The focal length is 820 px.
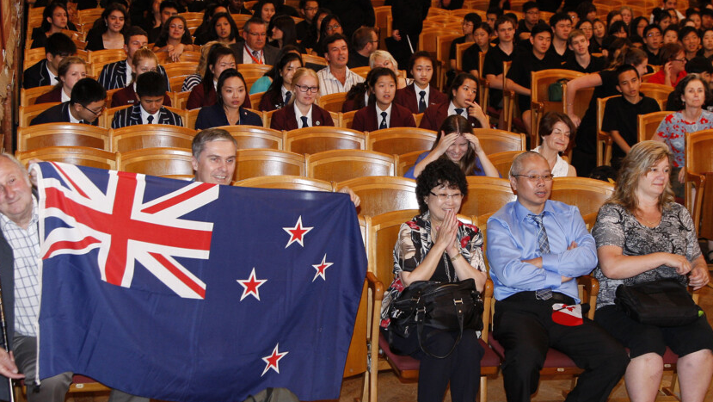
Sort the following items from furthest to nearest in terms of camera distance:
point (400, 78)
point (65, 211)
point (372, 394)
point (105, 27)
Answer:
point (105, 27) > point (400, 78) > point (372, 394) > point (65, 211)

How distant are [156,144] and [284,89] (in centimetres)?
166

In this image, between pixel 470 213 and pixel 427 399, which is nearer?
pixel 427 399

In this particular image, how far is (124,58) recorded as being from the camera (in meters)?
8.36

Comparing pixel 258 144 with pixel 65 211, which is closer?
pixel 65 211

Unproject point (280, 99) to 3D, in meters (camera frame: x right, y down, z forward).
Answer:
(-0.63, -0.84, 6.80)

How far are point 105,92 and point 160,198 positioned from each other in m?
2.75

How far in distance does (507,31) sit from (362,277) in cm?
582

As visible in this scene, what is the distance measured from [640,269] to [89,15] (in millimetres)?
8359

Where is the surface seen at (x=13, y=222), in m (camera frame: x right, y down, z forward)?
(-1.39, 0.09, 3.35)

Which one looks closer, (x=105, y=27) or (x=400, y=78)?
(x=400, y=78)

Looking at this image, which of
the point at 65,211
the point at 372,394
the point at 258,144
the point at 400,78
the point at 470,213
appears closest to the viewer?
the point at 65,211

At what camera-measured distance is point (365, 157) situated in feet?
17.1

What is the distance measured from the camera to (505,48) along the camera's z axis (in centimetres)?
885

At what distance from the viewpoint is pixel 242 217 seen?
3405mm

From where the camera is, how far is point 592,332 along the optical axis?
146 inches

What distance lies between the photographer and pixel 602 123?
22.6 ft

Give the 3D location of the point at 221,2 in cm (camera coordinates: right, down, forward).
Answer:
(-176, -259, 1072)

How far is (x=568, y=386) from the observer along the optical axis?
4336mm

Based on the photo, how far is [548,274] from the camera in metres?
3.91

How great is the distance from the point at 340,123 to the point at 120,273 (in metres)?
3.37

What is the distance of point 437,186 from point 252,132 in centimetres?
211

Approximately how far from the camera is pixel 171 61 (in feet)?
27.6
